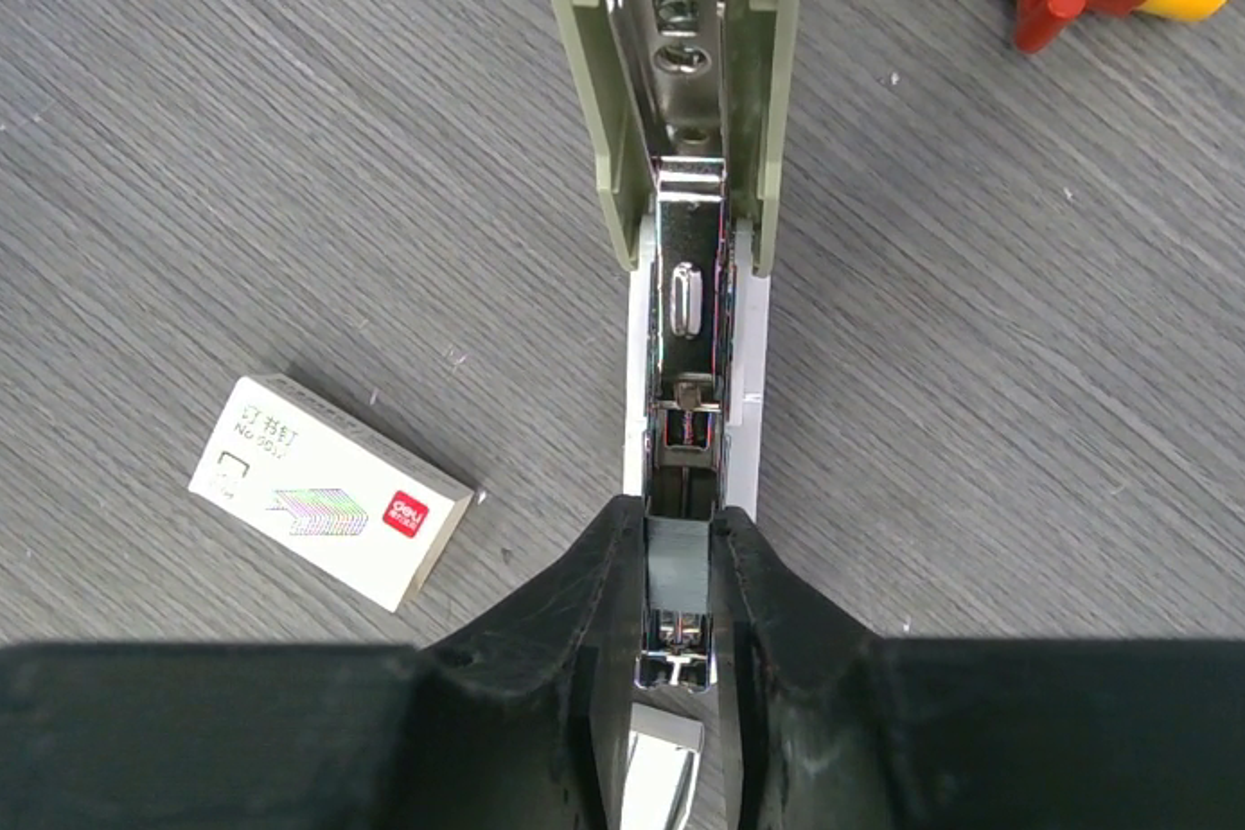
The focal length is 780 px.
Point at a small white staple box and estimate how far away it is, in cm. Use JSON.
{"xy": [318, 484], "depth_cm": 17.0}
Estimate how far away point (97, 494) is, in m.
0.193
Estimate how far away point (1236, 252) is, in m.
0.164
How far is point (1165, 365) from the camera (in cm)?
16.9
